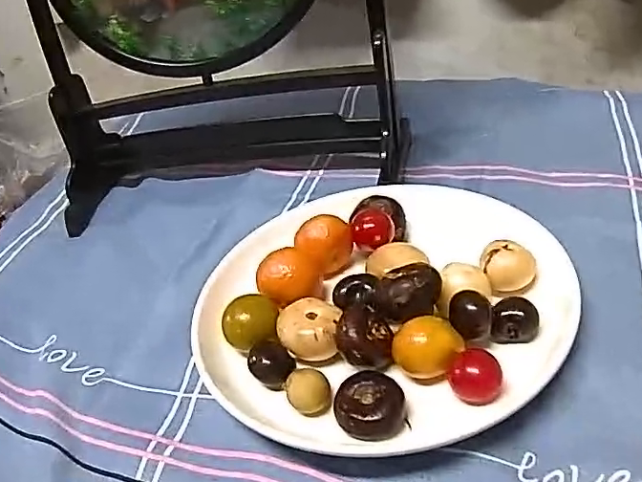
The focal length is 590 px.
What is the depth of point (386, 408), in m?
0.321
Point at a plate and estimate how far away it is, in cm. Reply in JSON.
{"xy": [453, 224], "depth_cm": 45.1}
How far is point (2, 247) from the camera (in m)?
0.551
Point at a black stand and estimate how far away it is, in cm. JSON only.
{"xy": [108, 159], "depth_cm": 59.1}
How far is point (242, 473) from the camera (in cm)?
33.2
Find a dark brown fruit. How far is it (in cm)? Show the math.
Pixel: (368, 401)
Endpoints: (333, 405), (405, 405)
Size in pixels = 405 - 333 = 72 px
Physical size ≈ 4.0 cm
Distance from the camera = focal length * physical size / size in pixels = 590 * 4.0 / 72 = 32.8 cm
